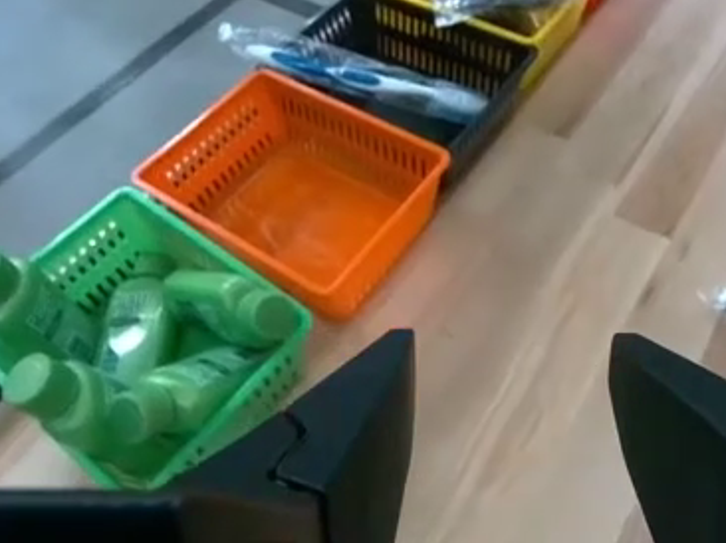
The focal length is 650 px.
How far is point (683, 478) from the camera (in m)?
0.080
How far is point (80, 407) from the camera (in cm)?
25.8
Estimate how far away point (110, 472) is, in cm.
28.0
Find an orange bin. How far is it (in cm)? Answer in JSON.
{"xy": [290, 175], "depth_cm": 43.4}
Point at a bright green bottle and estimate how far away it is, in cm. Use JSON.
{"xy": [167, 403], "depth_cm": 27.1}
